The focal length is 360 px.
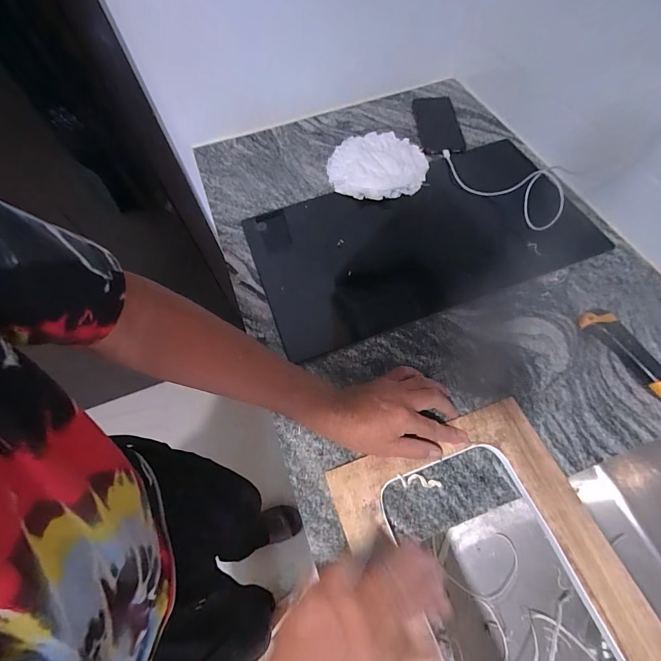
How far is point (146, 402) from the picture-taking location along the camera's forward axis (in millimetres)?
1375

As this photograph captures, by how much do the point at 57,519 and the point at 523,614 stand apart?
59.6 centimetres

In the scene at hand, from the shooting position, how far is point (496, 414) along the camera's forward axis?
42.4 centimetres

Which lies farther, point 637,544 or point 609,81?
point 609,81

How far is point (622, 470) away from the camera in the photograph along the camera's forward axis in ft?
1.875

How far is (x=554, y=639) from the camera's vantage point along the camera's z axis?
0.498m

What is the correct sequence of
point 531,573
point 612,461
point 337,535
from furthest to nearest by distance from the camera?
1. point 612,461
2. point 531,573
3. point 337,535

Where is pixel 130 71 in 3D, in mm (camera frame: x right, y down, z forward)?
(-320, -416, 576)

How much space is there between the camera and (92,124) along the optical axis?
570 mm

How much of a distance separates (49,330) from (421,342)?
1.310 ft

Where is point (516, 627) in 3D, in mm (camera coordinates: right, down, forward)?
(262, 419, 506)

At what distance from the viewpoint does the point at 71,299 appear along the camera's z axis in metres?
0.247

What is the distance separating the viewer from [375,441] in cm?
39.0

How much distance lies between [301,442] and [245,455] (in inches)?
42.04

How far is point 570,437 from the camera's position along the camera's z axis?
421 millimetres

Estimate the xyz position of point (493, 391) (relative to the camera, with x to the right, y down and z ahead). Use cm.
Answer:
(20.3, 7.6, 44.9)

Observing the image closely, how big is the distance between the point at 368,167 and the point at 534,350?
40.1cm

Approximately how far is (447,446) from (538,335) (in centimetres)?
20.6

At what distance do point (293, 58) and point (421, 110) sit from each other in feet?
0.848

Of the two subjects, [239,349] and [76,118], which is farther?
[76,118]

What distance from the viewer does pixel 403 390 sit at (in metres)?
0.410

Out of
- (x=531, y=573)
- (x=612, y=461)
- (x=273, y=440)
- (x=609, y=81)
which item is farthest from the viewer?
(x=273, y=440)

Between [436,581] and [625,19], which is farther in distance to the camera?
[625,19]
